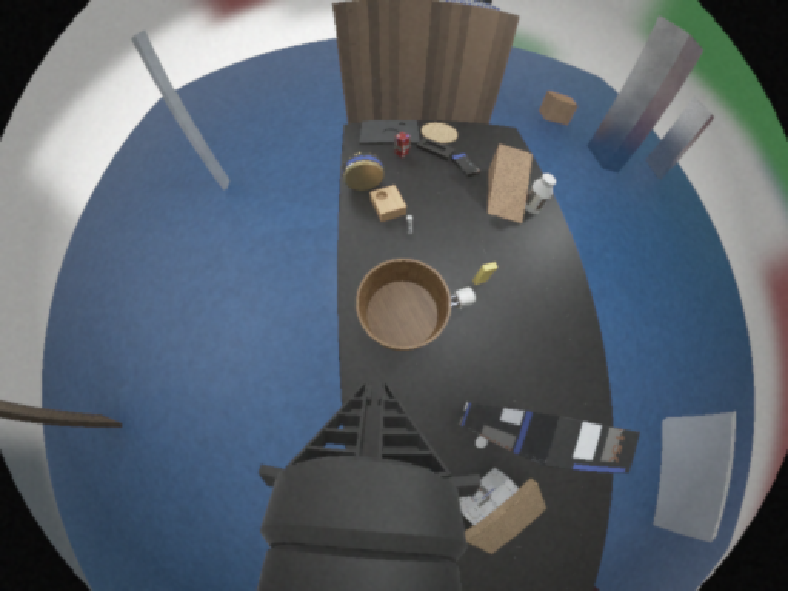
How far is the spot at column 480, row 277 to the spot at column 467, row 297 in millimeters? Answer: 47
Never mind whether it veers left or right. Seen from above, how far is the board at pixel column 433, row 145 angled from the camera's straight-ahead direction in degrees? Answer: 58
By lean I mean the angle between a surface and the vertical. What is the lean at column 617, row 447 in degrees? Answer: 90
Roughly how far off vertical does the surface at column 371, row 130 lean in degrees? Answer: 90
